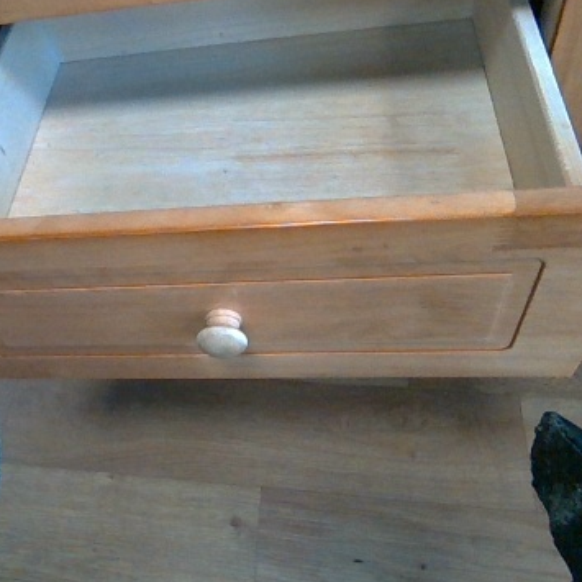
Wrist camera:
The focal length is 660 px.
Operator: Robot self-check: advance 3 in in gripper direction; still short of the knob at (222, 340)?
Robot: Yes
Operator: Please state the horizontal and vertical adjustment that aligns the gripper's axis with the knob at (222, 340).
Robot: 0.1 in to the right and 4.5 in down
